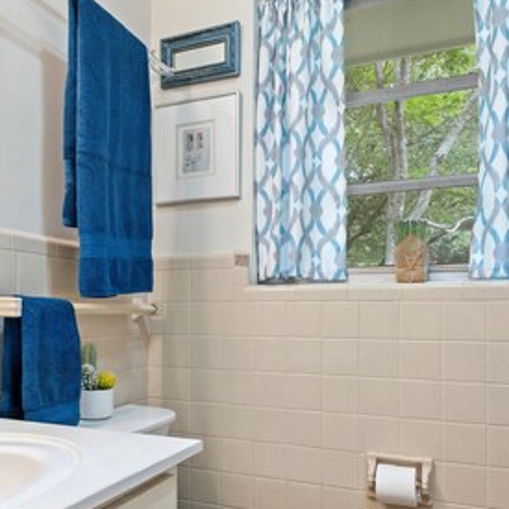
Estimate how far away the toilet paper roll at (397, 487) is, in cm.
137.7
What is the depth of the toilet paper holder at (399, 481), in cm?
141.0
